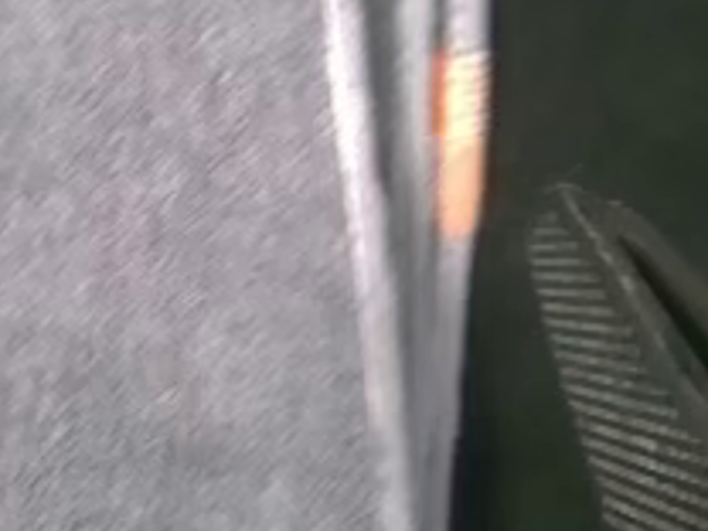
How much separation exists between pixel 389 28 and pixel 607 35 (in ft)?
0.119

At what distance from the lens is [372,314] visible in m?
0.206

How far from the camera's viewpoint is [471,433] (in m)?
0.211

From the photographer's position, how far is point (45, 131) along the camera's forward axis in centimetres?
20.8

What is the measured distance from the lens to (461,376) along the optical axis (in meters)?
0.210

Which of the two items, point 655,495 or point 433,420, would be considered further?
point 433,420

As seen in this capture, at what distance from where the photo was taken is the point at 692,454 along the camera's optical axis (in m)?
0.098

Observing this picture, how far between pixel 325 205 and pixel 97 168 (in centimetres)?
4.4

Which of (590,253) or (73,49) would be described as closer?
(590,253)

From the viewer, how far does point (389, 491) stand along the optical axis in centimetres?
20.9

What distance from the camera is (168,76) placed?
0.205 metres

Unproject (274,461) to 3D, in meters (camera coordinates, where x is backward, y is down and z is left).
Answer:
(-0.210, 0.037, 0.015)

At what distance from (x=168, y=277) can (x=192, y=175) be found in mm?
20

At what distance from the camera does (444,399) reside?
0.687 ft

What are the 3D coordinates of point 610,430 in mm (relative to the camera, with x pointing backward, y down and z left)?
(-114, 16, -23)

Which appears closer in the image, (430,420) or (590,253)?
(590,253)

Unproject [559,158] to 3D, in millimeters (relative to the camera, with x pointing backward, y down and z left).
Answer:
(-206, -19, -34)

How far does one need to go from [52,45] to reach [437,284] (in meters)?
0.085

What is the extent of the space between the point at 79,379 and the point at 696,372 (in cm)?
13.7

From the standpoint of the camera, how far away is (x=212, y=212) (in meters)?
0.207

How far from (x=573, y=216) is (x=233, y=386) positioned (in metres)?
0.102
